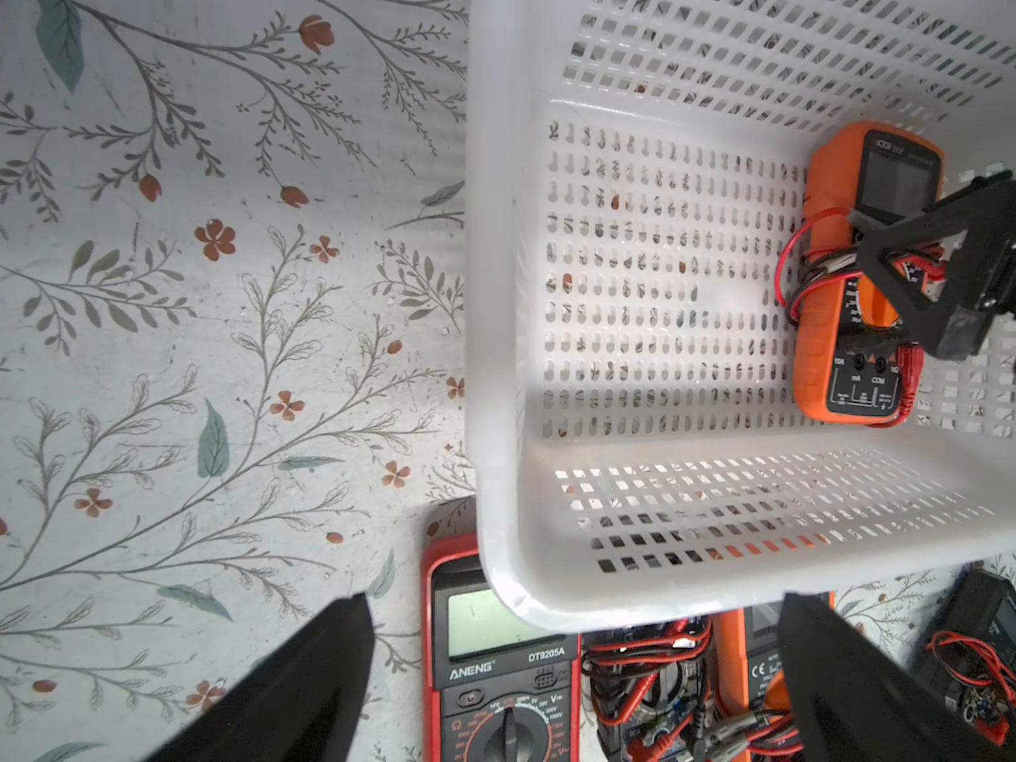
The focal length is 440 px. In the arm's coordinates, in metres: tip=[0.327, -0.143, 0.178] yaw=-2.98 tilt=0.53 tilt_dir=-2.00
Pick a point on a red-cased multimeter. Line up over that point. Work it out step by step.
Red-cased multimeter: at (498, 668)
Where the gripper would land: (514, 519)
Error right in the image ≈ 0.006 m (measured in the arm's xy plane; from this camera angle, the point appears left of the landing spot)
Error up in the image ≈ -0.101 m
Image right, in the arm's axes = (cos(yaw), sin(yaw)) = (cos(-2.98), sin(-2.98)) = (-0.987, -0.161)
Image up, in the arm's axes = (-sin(yaw), cos(yaw)) = (0.161, -0.987)
Move = error right × image right + error up × image up = 0.006 × (-0.987, -0.161) + (-0.101) × (0.161, -0.987) = (-0.022, 0.099) m
Goal = tip + move = (0.327, -0.143) + (-0.022, 0.099) = (0.305, -0.044) m
Length of the move = √((-0.022)² + 0.099²) = 0.101 m
Lined up already (within 0.02 m)? 0.101 ≥ 0.02, so no
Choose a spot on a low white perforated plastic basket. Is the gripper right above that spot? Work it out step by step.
Low white perforated plastic basket: at (658, 99)
Where the gripper would land: (514, 519)
Error right in the image ≈ 0.101 m
Error up in the image ≈ 0.192 m
Image right, in the arm's axes = (cos(yaw), sin(yaw)) = (cos(-2.98), sin(-2.98)) = (-0.987, -0.161)
Image up, in the arm's axes = (-sin(yaw), cos(yaw)) = (0.161, -0.987)
Move = error right × image right + error up × image up = 0.101 × (-0.987, -0.161) + 0.192 × (0.161, -0.987) = (-0.069, -0.206) m
Goal = tip + move = (0.327, -0.143) + (-0.069, -0.206) = (0.258, -0.349) m
Length of the move = √((-0.069)² + (-0.206)²) = 0.217 m
Lined up (within 0.02 m)? 0.217 ≥ 0.02, so no
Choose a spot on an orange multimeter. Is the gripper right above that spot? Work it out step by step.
Orange multimeter: at (875, 172)
Where the gripper would land: (514, 519)
Error right in the image ≈ 0.237 m
Error up in the image ≈ 0.160 m
Image right, in the arm's axes = (cos(yaw), sin(yaw)) = (cos(-2.98), sin(-2.98)) = (-0.987, -0.161)
Image up, in the arm's axes = (-sin(yaw), cos(yaw)) = (0.161, -0.987)
Move = error right × image right + error up × image up = 0.237 × (-0.987, -0.161) + 0.160 × (0.161, -0.987) = (-0.208, -0.196) m
Goal = tip + move = (0.327, -0.143) + (-0.208, -0.196) = (0.119, -0.339) m
Length of the move = √((-0.208)² + (-0.196)²) = 0.286 m
Lined up (within 0.02 m)? 0.286 ≥ 0.02, so no
